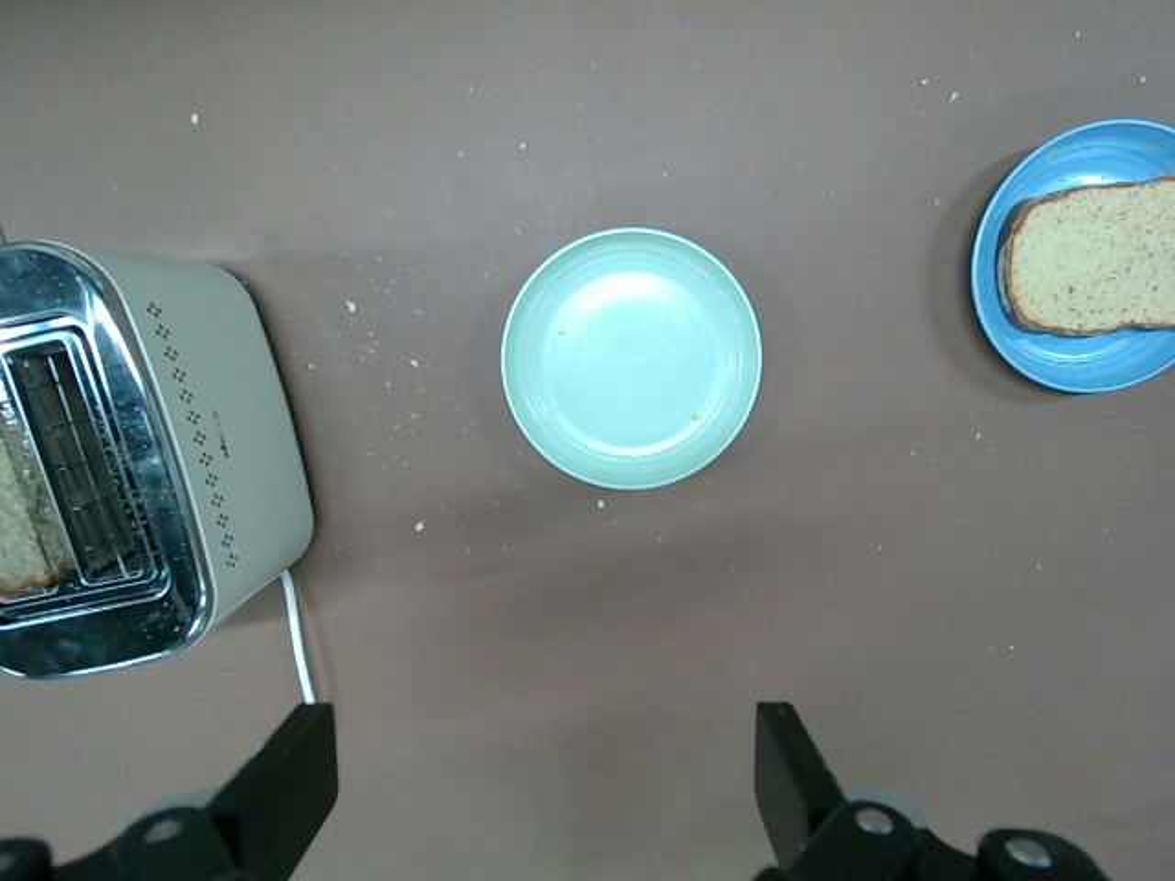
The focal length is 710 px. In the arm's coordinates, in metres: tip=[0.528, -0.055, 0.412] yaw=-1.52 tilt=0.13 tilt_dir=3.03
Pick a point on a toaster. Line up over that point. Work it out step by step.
Toaster: at (156, 494)
Where the gripper would land: (591, 416)
Error right in the image ≈ -0.242 m
Error up in the image ≈ -0.010 m
Image right, in the arm's axes = (cos(yaw), sin(yaw)) = (cos(-1.52), sin(-1.52)) = (0.051, -0.999)
Image up, in the arm's axes = (-sin(yaw), cos(yaw)) = (0.999, 0.051)
Move = error right · image right + error up · image up = -0.242 · (0.051, -0.999) + (-0.010) · (0.999, 0.051) = (-0.022, 0.241) m
New position = tip + move = (0.528, -0.055) + (-0.022, 0.241) = (0.506, 0.186) m
Distance to move = √((-0.022)² + 0.241²) = 0.242 m
Lined up already (within 0.02 m)? 0.242 ≥ 0.02, so no
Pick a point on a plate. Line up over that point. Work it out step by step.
Plate: at (630, 340)
Where the gripper would land: (591, 416)
Error right in the image ≈ 0.032 m
Error up in the image ≈ 0.060 m
Image right, in the arm's axes = (cos(yaw), sin(yaw)) = (cos(-1.52), sin(-1.52)) = (0.051, -0.999)
Image up, in the arm's axes = (-sin(yaw), cos(yaw)) = (0.999, 0.051)
Move = error right · image right + error up · image up = 0.032 · (0.051, -0.999) + 0.060 · (0.999, 0.051) = (0.062, -0.029) m
New position = tip + move = (0.528, -0.055) + (0.062, -0.029) = (0.590, -0.084) m
Distance to move = √(0.062² + (-0.029)²) = 0.068 m
Lined up already (within 0.02 m)? 0.068 ≥ 0.02, so no
